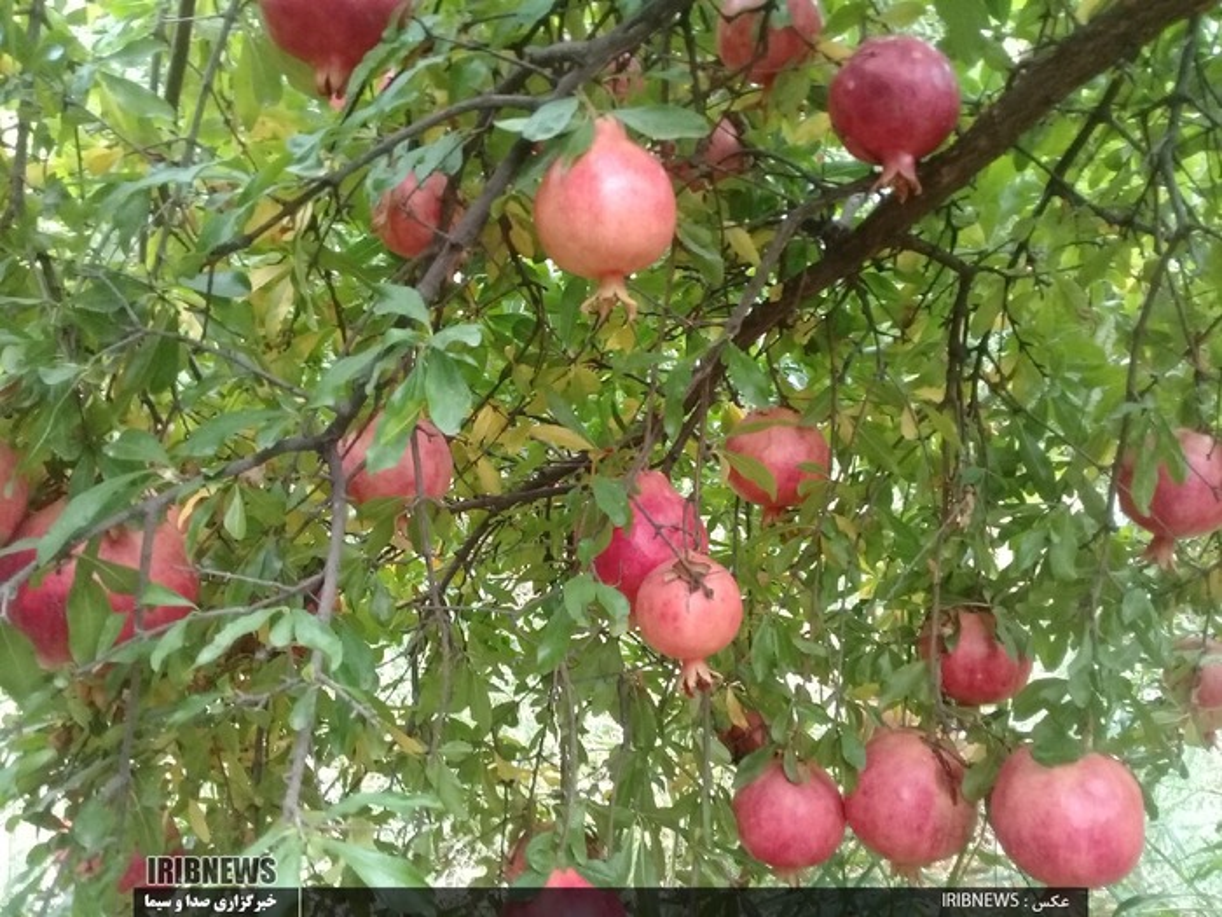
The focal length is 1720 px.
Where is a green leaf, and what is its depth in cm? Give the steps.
Pixel: (88, 510)
Edges: (39, 551), (145, 472)
Size in pixels = √((145 - 39)² + (551 - 472)²) = 132 px
Real size ≈ 6.6 cm
Depth = focal length × real size / size in pixels = 1720 × 6.6 / 132 = 86.0 cm
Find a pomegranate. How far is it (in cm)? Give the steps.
Pixel: (606, 213)
Edges: (603, 317), (611, 117)
Size in pixels = √((611 - 603)² + (317 - 117)²) = 200 px
Real size ≈ 10.5 cm
Depth = focal length × real size / size in pixels = 1720 × 10.5 / 200 = 90.3 cm
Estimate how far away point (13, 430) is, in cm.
101.0
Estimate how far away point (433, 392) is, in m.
0.839
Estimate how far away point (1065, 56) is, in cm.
107.2
